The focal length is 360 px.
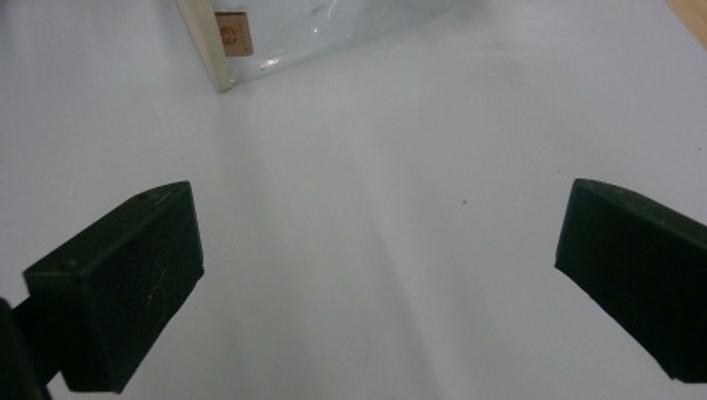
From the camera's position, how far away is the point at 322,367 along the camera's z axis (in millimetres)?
203

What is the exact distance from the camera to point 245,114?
24.9 centimetres

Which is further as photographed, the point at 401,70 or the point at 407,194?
the point at 401,70

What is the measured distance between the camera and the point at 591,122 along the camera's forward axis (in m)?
0.246

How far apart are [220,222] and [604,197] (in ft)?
0.667

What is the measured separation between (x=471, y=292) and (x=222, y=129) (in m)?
0.191

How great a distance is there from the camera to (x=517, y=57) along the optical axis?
26.1 centimetres

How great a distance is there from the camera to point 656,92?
0.252m

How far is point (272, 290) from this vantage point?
8.46 inches

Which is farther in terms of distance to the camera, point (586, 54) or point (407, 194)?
point (586, 54)

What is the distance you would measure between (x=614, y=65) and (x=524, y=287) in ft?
0.582

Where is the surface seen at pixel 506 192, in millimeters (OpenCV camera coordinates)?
(98, -5, 232)

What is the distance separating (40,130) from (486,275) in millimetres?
307

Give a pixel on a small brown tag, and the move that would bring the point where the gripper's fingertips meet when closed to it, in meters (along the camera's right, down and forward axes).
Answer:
(227, 34), offset (-0.083, -0.105, 0.102)

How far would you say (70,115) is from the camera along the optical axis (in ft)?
0.814

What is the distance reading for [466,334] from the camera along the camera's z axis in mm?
207

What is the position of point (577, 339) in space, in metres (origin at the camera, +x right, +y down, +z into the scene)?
(0.129, 0.080, 0.206)

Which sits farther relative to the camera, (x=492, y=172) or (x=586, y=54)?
(x=586, y=54)
